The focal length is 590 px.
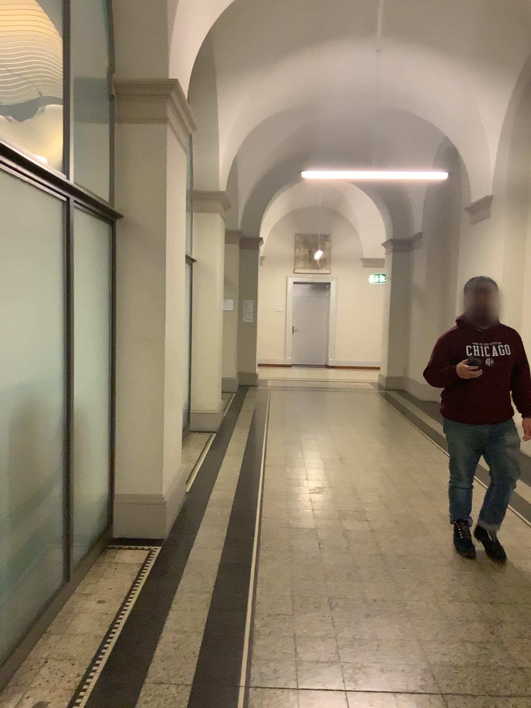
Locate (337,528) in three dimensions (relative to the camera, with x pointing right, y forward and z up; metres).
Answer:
(0.52, 4.21, -1.30)

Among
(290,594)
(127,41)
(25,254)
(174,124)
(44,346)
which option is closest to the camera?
(25,254)

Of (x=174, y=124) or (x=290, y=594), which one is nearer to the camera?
(x=290, y=594)

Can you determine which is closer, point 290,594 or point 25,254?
point 25,254

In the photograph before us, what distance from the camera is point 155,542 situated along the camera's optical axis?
390 cm

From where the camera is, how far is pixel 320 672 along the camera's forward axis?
2.55 meters

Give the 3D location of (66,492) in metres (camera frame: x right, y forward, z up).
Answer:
(-1.05, 3.11, -0.77)

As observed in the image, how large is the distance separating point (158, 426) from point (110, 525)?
769mm

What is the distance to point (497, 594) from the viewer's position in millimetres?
3268

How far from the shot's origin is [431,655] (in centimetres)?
270

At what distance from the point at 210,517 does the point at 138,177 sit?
2.48m

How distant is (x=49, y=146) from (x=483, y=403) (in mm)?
2931

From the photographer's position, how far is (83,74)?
3309 mm

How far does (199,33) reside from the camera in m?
4.34

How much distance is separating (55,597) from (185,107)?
3.41 metres

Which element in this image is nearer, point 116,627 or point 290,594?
point 116,627

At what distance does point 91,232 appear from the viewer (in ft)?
11.8

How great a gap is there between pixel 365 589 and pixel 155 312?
217 cm

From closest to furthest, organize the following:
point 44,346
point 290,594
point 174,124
point 44,346, point 290,594, point 174,124

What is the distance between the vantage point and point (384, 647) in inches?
108

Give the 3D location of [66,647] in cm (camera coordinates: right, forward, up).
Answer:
(-90, 267, -137)

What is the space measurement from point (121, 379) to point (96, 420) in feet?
1.06

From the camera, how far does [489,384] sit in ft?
12.3
